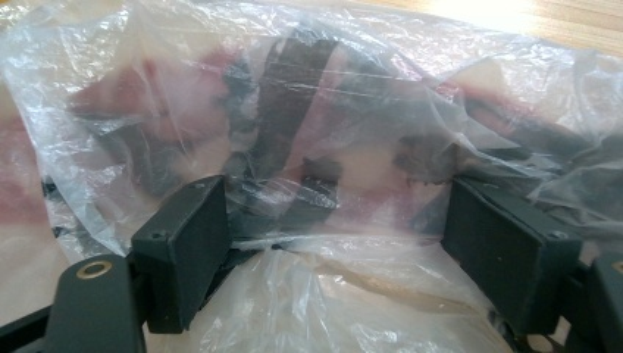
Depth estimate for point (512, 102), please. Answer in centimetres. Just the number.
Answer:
8.4
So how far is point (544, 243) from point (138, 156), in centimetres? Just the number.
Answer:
10.3
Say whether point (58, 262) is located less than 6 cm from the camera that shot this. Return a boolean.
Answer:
False
